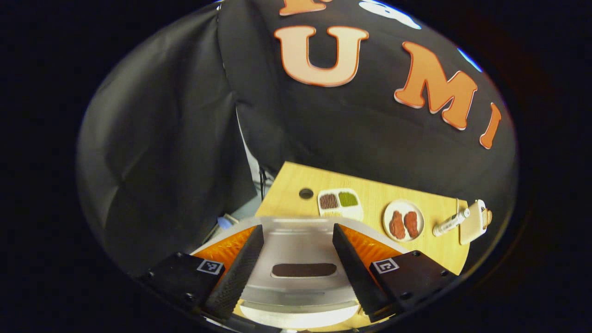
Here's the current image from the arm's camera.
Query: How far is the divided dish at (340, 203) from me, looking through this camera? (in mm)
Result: 497 mm from the camera.
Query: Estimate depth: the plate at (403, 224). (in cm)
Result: Roughly 41.6 cm.
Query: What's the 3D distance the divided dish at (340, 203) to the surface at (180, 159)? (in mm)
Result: They're about 679 mm apart.
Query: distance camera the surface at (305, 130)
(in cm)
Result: It's 64.4 cm away.
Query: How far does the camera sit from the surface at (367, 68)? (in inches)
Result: Close to 12.8 in.
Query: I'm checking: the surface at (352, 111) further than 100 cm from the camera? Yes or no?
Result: no
